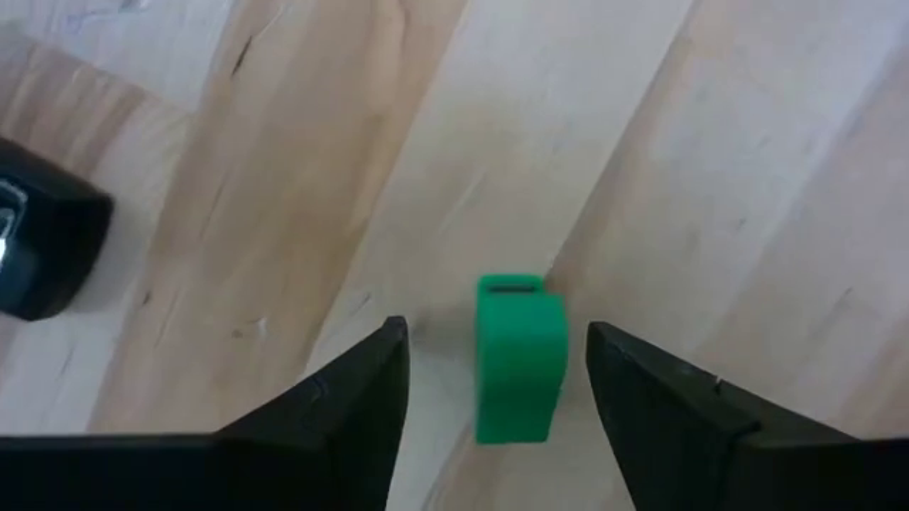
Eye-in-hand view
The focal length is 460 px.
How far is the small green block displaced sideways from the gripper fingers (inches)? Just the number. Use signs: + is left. -0.1
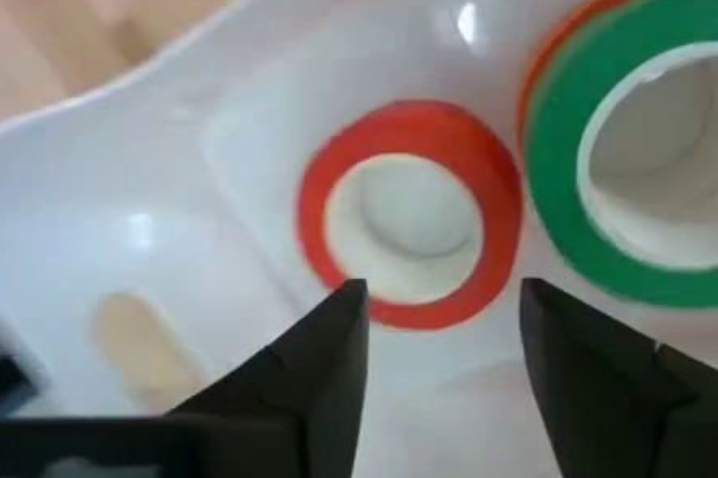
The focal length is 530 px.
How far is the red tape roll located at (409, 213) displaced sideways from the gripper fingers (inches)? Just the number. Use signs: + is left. 0.4
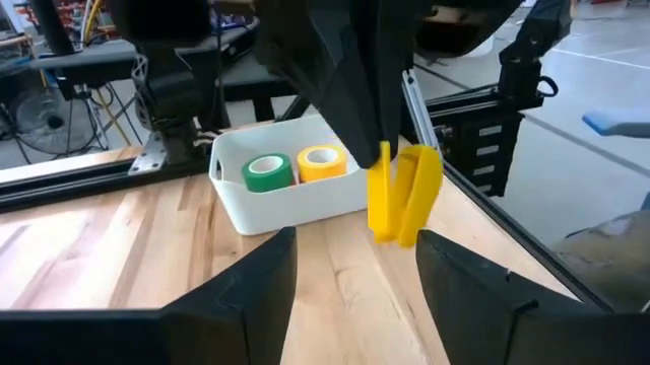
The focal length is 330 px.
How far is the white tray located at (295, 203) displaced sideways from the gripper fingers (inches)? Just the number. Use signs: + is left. 1.9
